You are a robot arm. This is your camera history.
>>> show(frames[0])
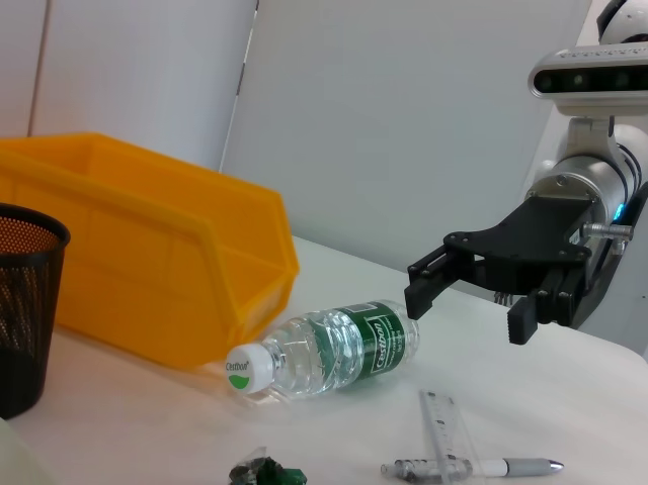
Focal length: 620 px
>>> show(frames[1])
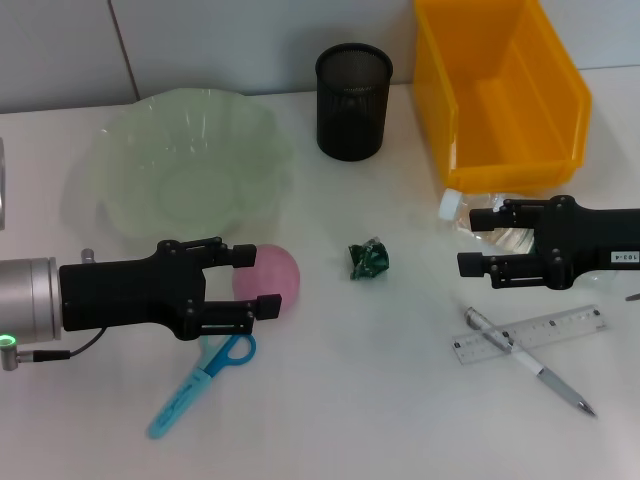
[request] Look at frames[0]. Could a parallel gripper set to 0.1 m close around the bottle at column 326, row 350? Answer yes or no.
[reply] Yes
